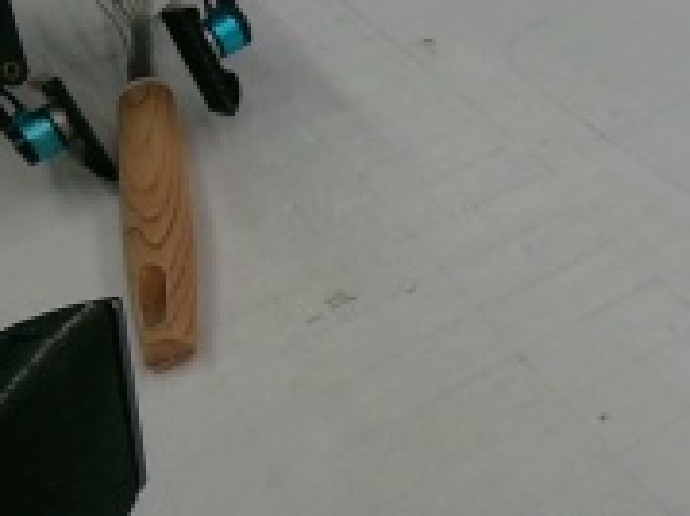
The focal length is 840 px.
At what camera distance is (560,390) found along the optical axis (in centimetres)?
20.9

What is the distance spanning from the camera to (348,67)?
0.339 metres

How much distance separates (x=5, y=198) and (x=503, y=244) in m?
0.177

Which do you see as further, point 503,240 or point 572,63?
point 572,63

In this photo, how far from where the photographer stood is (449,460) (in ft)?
0.655

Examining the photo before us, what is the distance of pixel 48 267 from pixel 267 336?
0.084m

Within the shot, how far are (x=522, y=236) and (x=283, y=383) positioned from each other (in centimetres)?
8.5

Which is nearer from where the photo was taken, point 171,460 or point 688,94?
point 171,460

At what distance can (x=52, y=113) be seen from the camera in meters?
0.280

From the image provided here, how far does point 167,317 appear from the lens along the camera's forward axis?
236 millimetres

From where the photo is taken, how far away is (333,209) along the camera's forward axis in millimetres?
277

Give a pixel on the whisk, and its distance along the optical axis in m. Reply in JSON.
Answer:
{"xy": [159, 221], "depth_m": 0.259}

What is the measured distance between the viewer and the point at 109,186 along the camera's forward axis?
0.305 meters

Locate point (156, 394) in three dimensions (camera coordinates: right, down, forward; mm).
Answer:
(-50, 37, 231)

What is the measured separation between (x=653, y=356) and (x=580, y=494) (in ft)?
0.153

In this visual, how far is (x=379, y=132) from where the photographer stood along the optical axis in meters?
0.304

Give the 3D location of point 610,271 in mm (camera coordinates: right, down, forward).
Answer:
(77, 4, 236)

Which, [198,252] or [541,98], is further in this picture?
[541,98]
